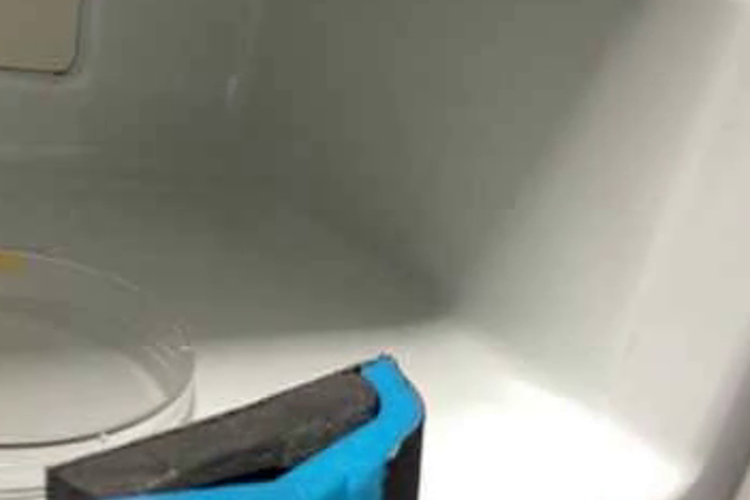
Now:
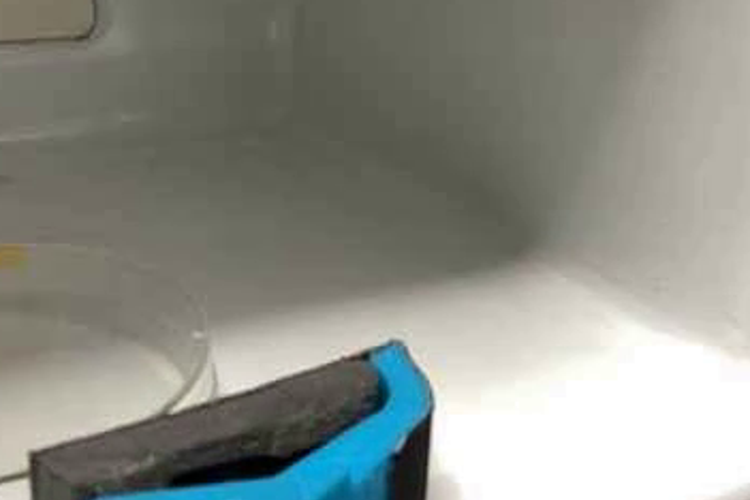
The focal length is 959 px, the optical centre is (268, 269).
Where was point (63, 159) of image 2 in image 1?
[31, 179]
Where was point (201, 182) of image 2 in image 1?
[159, 218]
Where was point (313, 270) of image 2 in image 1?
[260, 307]
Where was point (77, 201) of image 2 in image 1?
[49, 220]
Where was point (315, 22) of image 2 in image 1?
[270, 91]
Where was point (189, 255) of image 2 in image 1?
[152, 281]
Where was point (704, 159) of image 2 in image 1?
[590, 256]
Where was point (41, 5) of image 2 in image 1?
[29, 39]
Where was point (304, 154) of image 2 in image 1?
[249, 205]
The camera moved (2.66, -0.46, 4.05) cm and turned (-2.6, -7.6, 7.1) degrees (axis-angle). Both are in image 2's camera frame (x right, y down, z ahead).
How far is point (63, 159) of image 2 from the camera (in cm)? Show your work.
Same point in image 1: (31, 179)
Lens distortion: small
With the camera's turn undone = (31, 179) rotated by (2.6, 7.6, -7.1) degrees = (150, 159)
Shift in x = 150 - 63 = 87 px
Pixels from centre = 150 - 268 = -118 px
Depth = (focal length · move right - pixels from centre · move ahead) / shift = (959 · 2.66 - (-118) · 4.05) / 87 = (2550.94 - (-477.9)) / 87 = 3028.84 / 87 = 34.8 cm
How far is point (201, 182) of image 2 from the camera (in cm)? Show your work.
Same point in image 1: (159, 218)
Lens distortion: small
With the camera's turn undone = (159, 218) rotated by (2.6, 7.6, -7.1) degrees = (278, 181)
Shift in x = 278 - 201 = 77 px
Pixels from centre = 278 - 268 = 10 px
Depth = (focal length · move right - pixels from centre · move ahead) / shift = (959 · 2.66 - 10 · 4.05) / 77 = (2550.94 - 40.5) / 77 = 2510.44 / 77 = 32.6 cm
